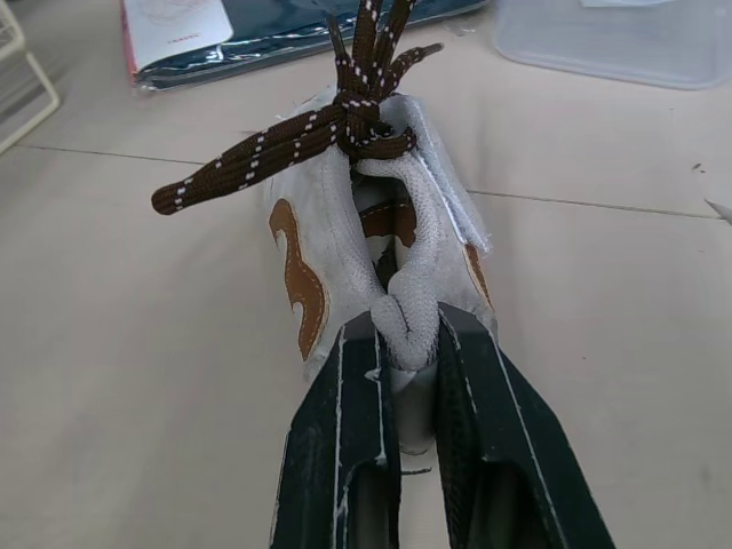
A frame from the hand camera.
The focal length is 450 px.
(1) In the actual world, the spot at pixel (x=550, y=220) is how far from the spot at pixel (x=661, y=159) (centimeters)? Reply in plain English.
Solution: The spot at pixel (x=550, y=220) and the spot at pixel (x=661, y=159) sit about 6.6cm from each other.
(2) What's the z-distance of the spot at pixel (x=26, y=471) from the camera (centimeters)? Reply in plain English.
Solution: Looking through the camera, the spot at pixel (x=26, y=471) is about 13.8cm away.
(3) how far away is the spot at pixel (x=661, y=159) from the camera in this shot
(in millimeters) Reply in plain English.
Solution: The camera sees the spot at pixel (x=661, y=159) at a depth of 197mm.
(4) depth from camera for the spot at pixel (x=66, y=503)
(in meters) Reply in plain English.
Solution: The camera sees the spot at pixel (x=66, y=503) at a depth of 0.131m.
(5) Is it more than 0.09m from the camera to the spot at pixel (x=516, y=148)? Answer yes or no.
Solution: Yes.
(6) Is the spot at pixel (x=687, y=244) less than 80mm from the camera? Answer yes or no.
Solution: No.
